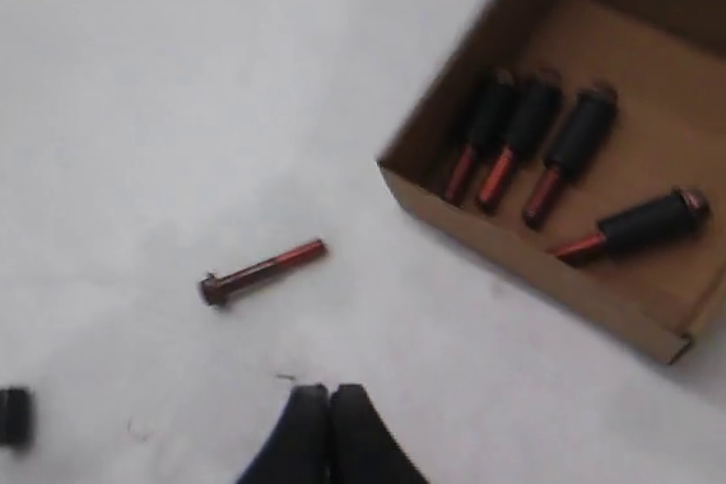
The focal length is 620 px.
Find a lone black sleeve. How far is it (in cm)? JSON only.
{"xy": [14, 418], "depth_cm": 34.6}
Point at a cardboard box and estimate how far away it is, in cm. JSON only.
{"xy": [522, 256], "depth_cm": 26.5}
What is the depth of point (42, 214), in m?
0.388
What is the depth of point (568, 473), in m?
0.275
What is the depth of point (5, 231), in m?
0.392
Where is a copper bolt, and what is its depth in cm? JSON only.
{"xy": [261, 271], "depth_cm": 33.5}
